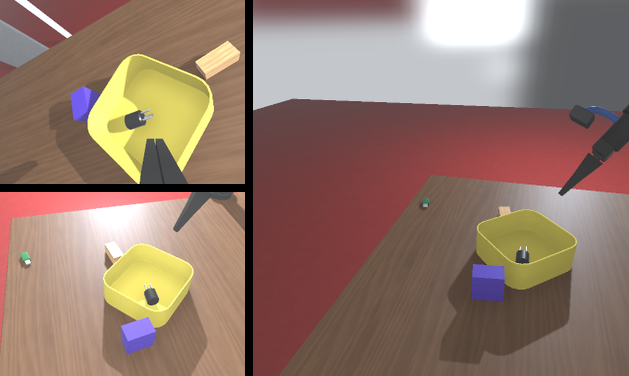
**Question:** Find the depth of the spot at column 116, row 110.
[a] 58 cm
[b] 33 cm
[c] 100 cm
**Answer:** [b] 33 cm

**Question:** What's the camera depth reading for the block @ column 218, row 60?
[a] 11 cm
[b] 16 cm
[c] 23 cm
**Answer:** [c] 23 cm

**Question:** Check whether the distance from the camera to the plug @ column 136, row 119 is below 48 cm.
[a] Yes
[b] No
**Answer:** [a] Yes

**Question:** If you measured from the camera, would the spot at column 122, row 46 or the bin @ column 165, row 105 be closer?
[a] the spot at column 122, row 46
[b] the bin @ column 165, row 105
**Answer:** [b] the bin @ column 165, row 105

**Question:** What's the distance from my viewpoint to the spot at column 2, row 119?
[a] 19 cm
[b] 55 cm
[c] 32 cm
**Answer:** [b] 55 cm

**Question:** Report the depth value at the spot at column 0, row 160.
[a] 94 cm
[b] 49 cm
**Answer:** [b] 49 cm

